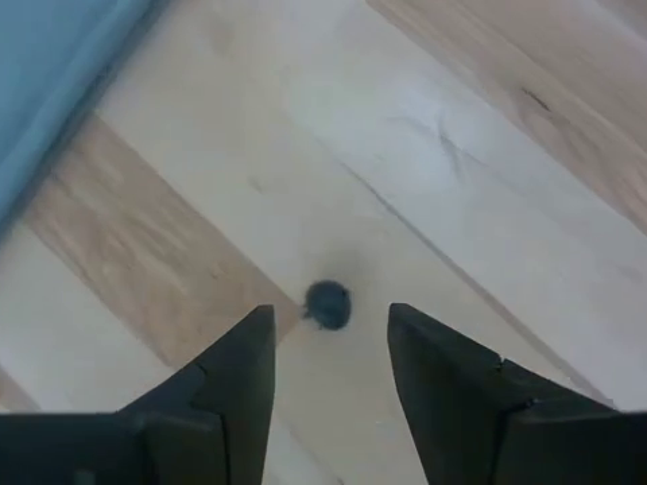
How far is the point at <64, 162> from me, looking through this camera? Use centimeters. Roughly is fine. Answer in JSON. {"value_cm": 15}
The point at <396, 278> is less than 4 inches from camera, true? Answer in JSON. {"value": false}
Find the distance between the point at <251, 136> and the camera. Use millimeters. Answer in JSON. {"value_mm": 143}
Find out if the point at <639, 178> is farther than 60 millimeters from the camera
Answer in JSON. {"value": true}
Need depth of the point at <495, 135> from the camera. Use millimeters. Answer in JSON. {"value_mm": 139}
